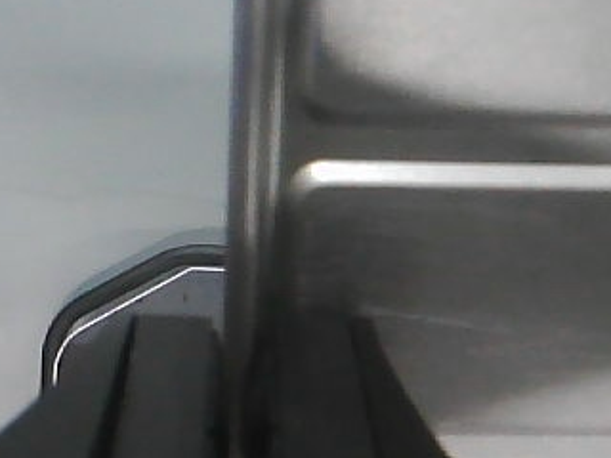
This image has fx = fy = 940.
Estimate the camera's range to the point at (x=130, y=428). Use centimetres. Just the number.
9
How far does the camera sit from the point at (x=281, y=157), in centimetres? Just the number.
12
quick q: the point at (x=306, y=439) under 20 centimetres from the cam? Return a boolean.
true
